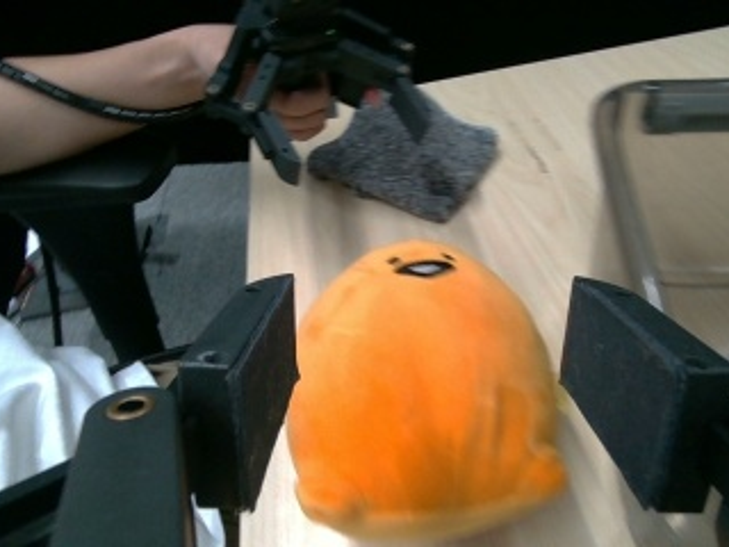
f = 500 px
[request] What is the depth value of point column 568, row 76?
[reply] 0.532 m
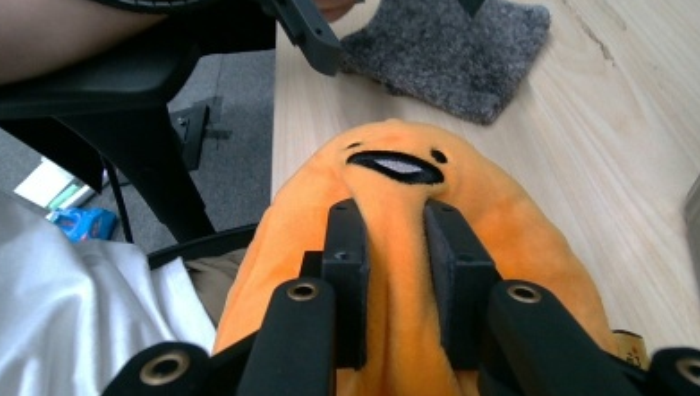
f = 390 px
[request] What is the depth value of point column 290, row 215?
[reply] 0.104 m
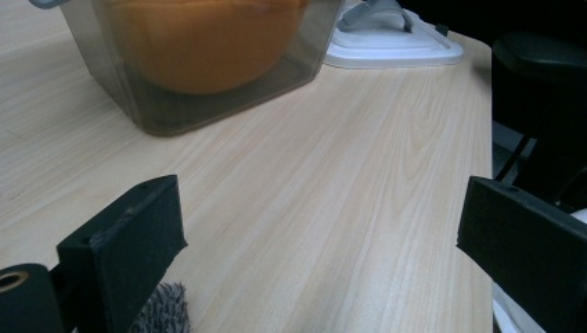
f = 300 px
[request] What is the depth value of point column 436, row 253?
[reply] 0.199 m
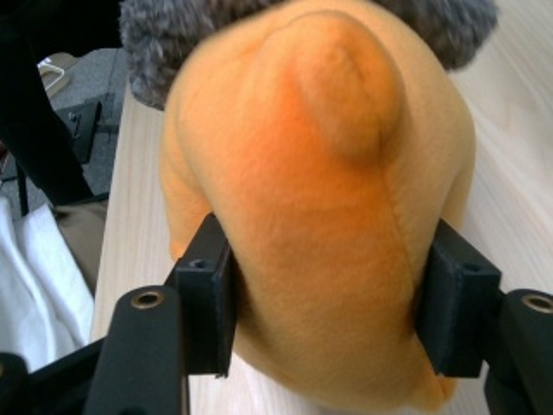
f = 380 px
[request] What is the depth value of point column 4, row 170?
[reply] 1.291 m
